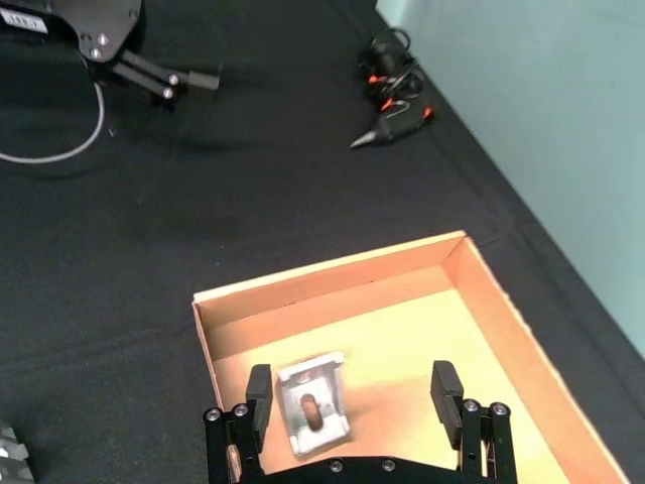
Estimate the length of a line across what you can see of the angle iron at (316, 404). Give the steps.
True size ≈ 3.5 cm
Opposite edges: (282, 413), (342, 399)
Size in pixels = √((342 − 282)² + (413 − 399)²) = 62 px
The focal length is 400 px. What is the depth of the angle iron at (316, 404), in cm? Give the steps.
Distance from the camera = focal length × true size / size in pixels = 400 × 3.5 / 62 = 22.6 cm
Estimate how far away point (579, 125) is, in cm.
60.1
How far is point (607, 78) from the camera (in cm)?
55.5
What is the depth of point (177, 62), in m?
0.394
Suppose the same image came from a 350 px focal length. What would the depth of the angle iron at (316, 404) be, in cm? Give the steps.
Distance from the camera = focal length × true size / size in pixels = 350 × 3.5 / 62 = 19.8 cm
